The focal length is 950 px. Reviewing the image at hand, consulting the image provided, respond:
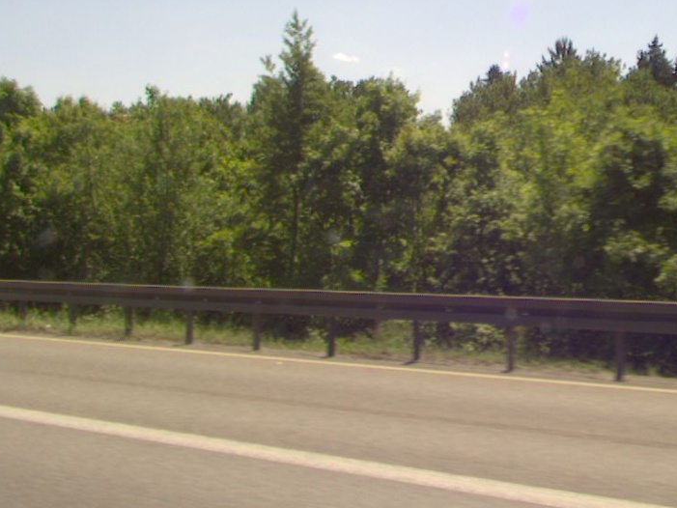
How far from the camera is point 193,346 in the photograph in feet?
44.3

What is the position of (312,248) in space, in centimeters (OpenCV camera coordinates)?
(-62, -15, 2553)

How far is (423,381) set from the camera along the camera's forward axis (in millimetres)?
9645

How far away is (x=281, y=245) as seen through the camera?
1001 inches

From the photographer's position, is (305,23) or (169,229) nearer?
(169,229)

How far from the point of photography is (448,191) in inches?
853

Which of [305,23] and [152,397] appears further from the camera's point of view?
[305,23]

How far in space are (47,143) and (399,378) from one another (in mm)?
24390

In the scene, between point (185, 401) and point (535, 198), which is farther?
point (535, 198)

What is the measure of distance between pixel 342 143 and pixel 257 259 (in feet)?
20.2

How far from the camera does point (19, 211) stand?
29.0 m

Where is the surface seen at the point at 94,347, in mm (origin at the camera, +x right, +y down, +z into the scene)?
(-3152, 1170, 13178)

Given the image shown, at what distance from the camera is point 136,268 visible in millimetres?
24459

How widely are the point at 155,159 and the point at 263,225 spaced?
15.3 ft

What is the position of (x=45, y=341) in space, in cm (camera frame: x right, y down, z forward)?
(-401, 116, 1410)

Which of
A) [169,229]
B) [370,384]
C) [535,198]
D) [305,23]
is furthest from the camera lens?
[305,23]

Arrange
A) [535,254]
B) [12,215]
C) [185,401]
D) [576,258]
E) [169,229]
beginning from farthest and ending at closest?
1. [12,215]
2. [169,229]
3. [535,254]
4. [576,258]
5. [185,401]

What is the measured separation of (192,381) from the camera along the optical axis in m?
9.88

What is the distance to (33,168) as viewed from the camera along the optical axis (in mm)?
30083

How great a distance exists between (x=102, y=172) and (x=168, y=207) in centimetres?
279

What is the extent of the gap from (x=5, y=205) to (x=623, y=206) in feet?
67.2

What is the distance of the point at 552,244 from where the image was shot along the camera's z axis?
18.2m

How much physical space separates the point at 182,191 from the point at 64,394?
608 inches
